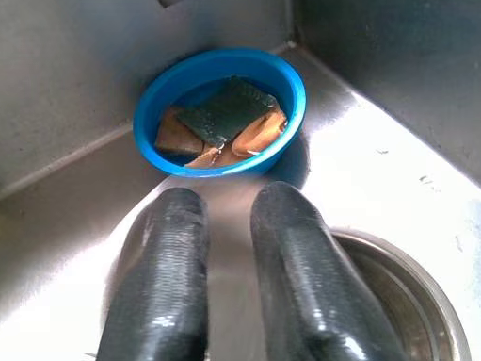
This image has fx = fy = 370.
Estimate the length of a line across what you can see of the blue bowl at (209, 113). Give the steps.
Physical size: about 15.2 cm
Opposite edges: (135, 118), (305, 107)
Size in the image = sqrt((305 - 135)^2 + (118 - 107)^2) = 170 px
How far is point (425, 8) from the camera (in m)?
0.244
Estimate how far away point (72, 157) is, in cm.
39.8
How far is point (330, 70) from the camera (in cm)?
37.8
